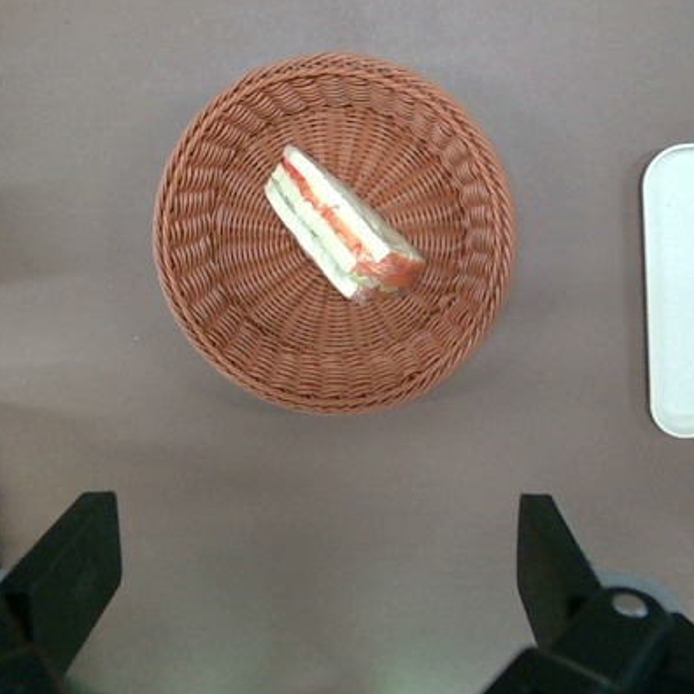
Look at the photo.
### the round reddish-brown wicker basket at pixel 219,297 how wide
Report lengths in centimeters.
29.1 centimeters.

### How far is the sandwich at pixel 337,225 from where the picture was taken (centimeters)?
50.3 centimeters.

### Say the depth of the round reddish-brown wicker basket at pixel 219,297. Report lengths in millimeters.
595 millimeters.

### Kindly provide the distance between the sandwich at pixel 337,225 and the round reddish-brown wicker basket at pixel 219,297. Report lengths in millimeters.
152 millimeters.

